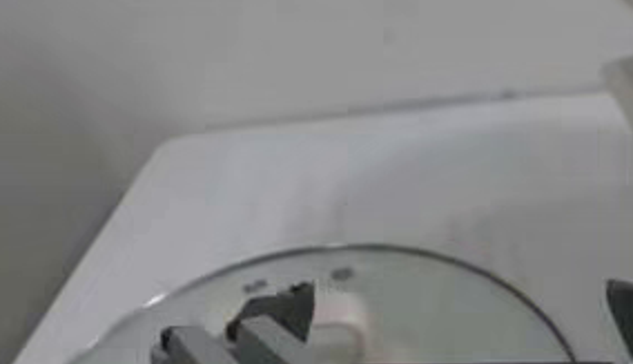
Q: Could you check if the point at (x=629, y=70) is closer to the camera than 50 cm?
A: yes
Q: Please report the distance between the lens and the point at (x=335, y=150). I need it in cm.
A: 63.7 cm
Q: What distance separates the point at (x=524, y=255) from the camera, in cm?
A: 45.7 cm
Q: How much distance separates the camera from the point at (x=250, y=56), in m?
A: 0.685 m
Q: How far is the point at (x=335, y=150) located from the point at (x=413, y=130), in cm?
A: 7.2 cm
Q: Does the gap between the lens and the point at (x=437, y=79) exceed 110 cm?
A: no
